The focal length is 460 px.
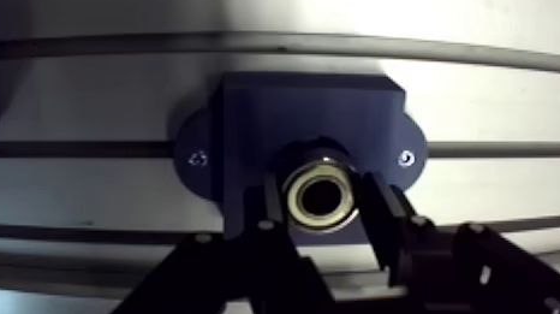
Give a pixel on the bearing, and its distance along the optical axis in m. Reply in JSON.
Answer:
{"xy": [320, 193], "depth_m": 0.184}

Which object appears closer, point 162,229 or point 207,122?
point 207,122

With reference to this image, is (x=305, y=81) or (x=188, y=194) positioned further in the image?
(x=188, y=194)

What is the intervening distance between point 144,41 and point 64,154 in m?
0.068

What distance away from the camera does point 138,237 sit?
0.757 ft

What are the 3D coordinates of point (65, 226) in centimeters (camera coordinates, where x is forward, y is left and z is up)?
(21.9, 11.1, -3.7)

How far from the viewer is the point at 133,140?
0.203 meters

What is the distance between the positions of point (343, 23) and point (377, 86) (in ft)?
0.104

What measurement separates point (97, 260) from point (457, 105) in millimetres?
203

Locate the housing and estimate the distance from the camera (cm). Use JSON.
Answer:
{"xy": [305, 114], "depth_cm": 18.2}

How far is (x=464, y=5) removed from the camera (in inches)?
7.63

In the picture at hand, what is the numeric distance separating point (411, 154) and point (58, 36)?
17.0cm

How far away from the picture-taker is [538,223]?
0.257m

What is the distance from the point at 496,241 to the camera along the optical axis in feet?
0.419

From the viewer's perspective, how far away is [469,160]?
22.9 centimetres

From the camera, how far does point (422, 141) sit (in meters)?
0.210

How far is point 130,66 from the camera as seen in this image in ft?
0.624

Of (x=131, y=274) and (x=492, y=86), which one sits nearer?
(x=492, y=86)

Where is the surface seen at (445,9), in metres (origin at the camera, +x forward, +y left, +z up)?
(0.194, -0.076, 0.067)
